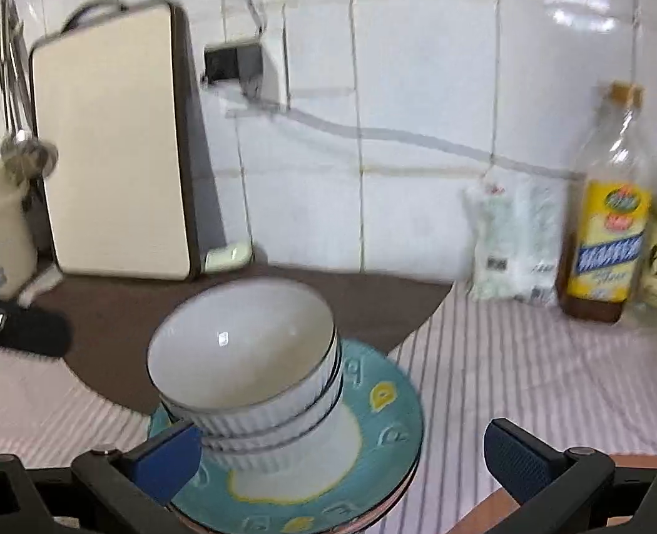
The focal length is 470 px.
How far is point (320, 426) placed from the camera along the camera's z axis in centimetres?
27.0

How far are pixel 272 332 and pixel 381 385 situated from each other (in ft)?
0.336

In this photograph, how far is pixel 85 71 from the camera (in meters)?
0.523

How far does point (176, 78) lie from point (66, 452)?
0.422 m

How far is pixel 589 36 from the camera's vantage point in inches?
15.26

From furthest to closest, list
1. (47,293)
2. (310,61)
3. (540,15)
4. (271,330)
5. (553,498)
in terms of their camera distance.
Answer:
(47,293) > (310,61) > (540,15) > (271,330) > (553,498)

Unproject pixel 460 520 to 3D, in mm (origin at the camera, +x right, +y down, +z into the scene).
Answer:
(91, 173, 276)

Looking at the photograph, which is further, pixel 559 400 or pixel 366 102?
pixel 366 102

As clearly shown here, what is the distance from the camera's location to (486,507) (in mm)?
283

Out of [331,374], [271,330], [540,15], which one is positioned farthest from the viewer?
[540,15]

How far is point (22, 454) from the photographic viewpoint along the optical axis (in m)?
0.341

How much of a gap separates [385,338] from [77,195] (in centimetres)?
47.2

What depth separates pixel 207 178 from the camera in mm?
593

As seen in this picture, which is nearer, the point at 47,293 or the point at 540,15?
the point at 540,15

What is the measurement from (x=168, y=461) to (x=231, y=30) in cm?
50.8

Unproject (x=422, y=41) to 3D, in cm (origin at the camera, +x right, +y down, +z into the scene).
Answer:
(9.6, -24.1, 44.5)

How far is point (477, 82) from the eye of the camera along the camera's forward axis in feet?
1.481

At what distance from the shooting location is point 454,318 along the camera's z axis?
485mm

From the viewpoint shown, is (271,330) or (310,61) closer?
(271,330)

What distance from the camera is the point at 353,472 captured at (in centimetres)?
29.7

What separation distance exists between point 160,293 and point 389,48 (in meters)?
0.402

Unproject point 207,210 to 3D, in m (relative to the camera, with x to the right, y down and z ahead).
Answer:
(-0.164, -0.079, 0.616)

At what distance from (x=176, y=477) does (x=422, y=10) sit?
476mm
